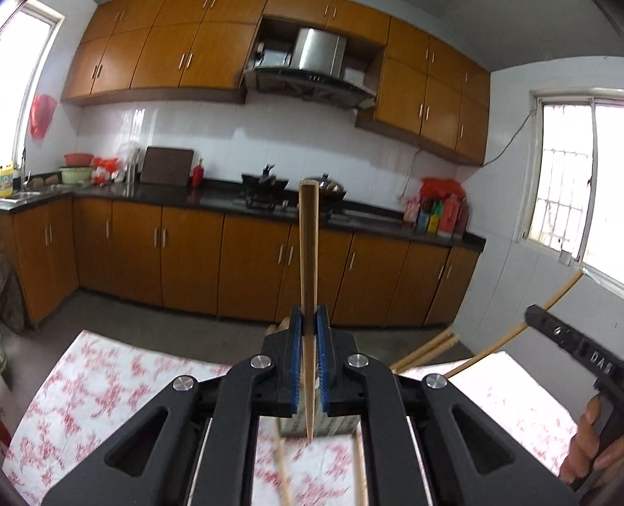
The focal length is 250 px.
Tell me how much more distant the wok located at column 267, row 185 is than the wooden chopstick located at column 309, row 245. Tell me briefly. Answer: Around 4.4 ft deeper.
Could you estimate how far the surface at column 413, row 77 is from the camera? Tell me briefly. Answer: Somewhere near 4.6 ft.
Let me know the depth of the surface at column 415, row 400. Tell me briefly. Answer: The camera is 0.2 ft from the surface at column 415, row 400.
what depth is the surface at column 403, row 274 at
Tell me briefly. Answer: Looks like 5.4 ft.
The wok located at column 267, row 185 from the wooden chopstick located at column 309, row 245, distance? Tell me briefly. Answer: About 4.7 ft.
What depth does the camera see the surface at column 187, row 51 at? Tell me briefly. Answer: Depth: 3.5 ft.
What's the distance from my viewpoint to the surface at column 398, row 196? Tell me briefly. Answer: Looks like 6.7 ft.
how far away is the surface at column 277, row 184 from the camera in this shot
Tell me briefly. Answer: The camera is 4.9 ft from the surface at column 277, row 184.
